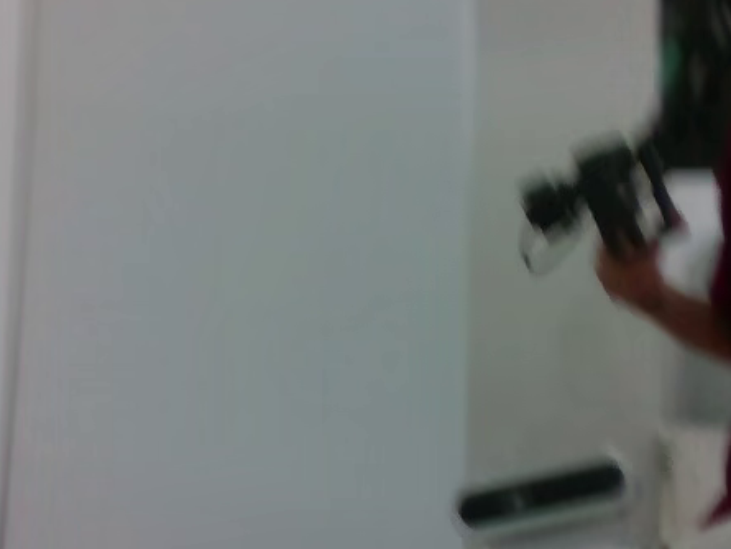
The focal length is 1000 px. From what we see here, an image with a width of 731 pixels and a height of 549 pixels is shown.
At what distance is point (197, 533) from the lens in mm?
849

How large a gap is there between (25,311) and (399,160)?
1.162ft

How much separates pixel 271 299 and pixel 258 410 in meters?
0.10

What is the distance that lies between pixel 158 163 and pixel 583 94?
1.12 meters

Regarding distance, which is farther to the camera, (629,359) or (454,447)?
(629,359)

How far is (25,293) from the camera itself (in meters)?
0.89

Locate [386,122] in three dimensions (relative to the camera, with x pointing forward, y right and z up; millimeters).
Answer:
(889, 19, 134)

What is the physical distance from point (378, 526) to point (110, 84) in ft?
1.49

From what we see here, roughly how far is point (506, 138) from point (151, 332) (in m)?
1.10

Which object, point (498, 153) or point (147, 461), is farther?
point (498, 153)

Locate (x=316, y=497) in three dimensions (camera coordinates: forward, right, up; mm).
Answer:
(844, -42, -190)

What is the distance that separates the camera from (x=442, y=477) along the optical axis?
827mm

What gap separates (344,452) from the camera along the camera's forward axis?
848 mm

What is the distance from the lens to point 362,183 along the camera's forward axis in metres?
0.88

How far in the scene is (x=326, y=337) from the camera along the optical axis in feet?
2.84

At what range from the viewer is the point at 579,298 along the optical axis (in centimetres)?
182.1

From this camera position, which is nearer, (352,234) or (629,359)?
(352,234)

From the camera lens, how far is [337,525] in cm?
83.9

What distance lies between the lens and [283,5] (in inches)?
35.68

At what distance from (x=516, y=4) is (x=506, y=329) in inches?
23.30

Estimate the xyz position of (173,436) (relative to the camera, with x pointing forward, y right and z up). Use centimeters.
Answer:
(86.3, -16.6, -14.0)
